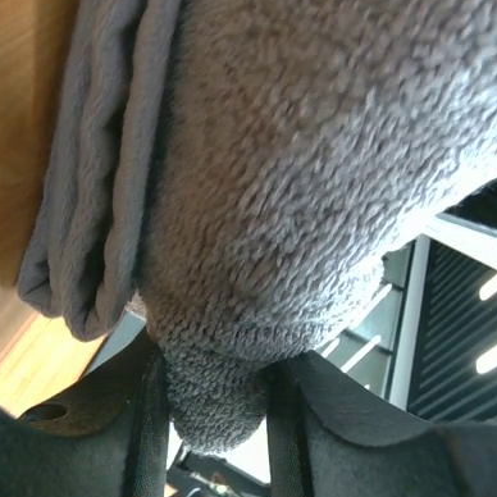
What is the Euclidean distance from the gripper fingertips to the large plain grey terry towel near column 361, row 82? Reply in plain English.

The gap is 98 mm.

